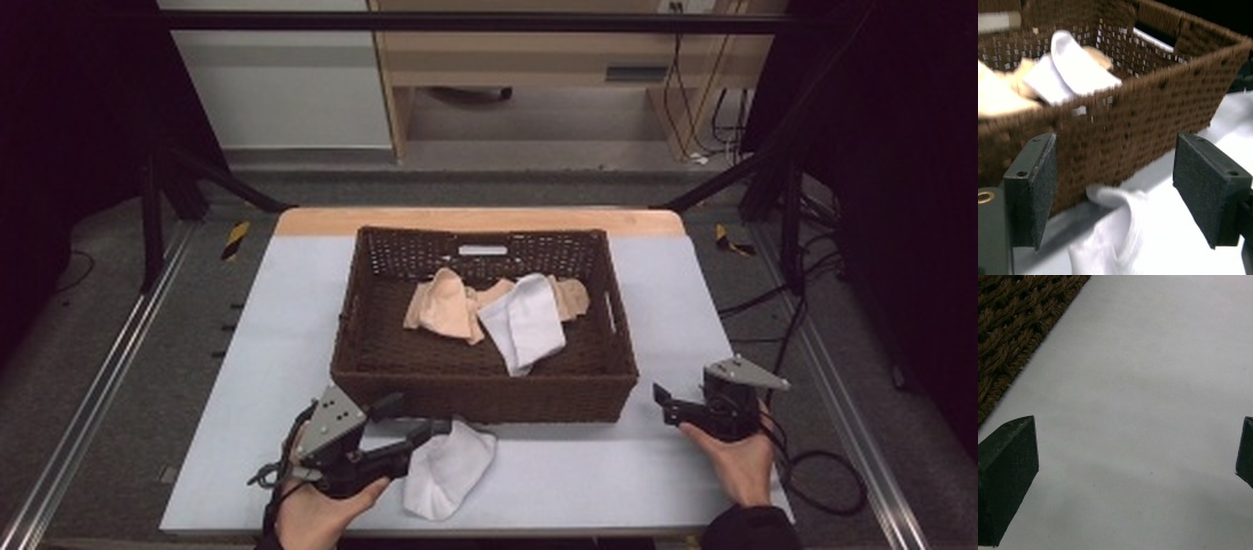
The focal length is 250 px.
**Give the 3D distance separating the basket at 1145,108 and point 1151,127. (in centimeters)**
Straight line: 3.3 centimeters.

**What distance is there between point 1033,34 and point 1032,200 (centimeters)?**
approx 35.5 centimeters

**So how far away from us is the basket at 1145,108 in this picture (centimeters)?**
It's about 20.3 centimeters away.

**What distance is there between point 1134,22 and point 1050,26 (centimeters)?**
13.0 centimeters or so.

**depth of point 1032,200
(in centimeters)**
Roughly 6.9 centimeters from the viewpoint.

**Is point 1134,22 more distant from the camera than 20 centimeters?**
Yes.

**Which one is deeper in the image, point 1050,26 or point 1151,127?**
I think point 1050,26.

**Depth reading at point 1237,122 (centimeters)?**
It's 39.4 centimeters away.

